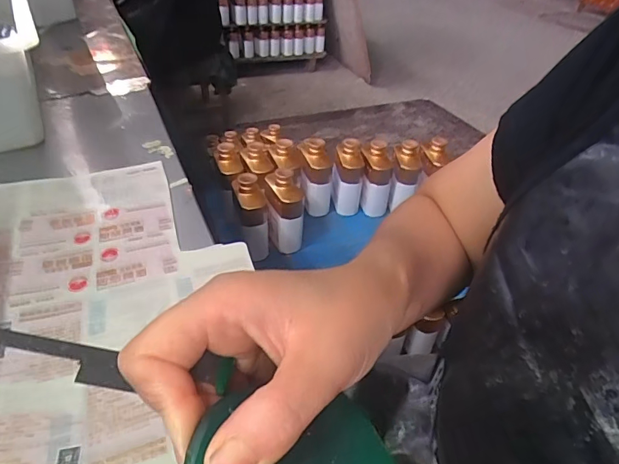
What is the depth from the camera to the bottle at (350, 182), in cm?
109.2
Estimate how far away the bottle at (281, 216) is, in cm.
98.4
